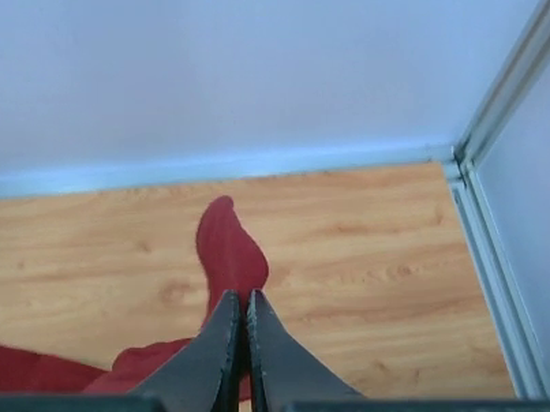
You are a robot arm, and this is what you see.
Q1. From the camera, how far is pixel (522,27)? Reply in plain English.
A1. Pixel (522,27) sits 591 millimeters from the camera.

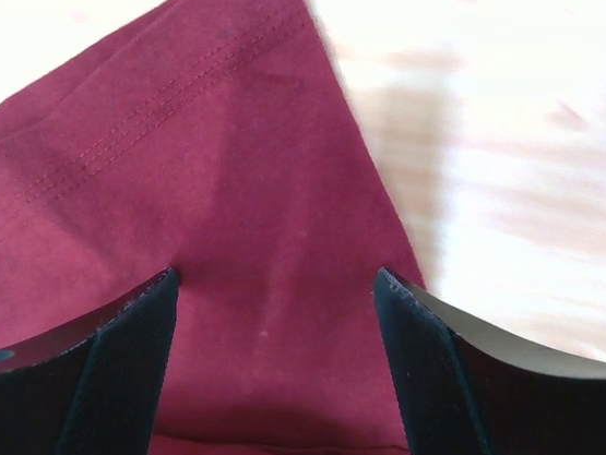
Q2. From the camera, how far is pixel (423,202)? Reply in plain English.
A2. Pixel (423,202) sits 142 millimeters from the camera.

